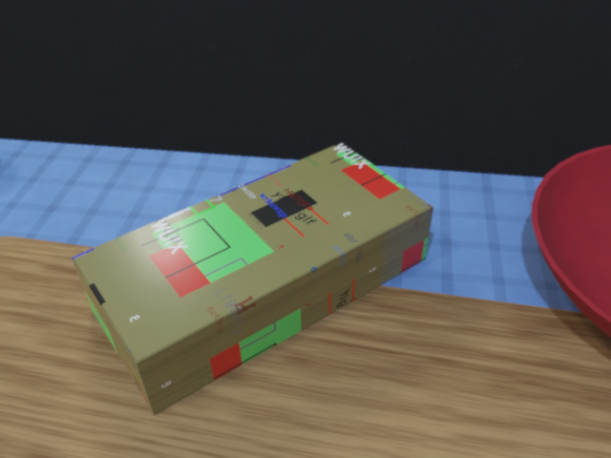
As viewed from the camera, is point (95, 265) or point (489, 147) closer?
point (95, 265)

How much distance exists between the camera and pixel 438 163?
645 millimetres

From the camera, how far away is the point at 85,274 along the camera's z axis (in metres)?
0.30

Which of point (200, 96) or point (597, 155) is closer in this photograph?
point (597, 155)

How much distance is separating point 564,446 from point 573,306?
0.298 feet

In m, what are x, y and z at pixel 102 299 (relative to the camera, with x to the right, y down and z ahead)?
(-0.099, 0.034, 0.292)

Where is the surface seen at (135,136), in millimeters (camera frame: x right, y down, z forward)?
(-196, -106, 685)

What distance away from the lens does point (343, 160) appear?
377 mm

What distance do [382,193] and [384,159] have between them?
1.015ft

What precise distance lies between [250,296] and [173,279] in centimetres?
4.2

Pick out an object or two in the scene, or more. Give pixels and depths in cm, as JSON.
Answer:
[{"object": "box", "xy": [249, 269], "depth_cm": 30.5}]

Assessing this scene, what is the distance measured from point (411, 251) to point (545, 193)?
84 millimetres

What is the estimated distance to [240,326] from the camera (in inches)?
11.57

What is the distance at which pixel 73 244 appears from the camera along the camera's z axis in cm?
38.7

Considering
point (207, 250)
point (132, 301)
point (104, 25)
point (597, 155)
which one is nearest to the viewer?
point (132, 301)

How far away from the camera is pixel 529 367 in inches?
12.13

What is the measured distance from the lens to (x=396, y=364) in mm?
311

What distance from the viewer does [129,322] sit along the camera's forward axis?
28.0 centimetres
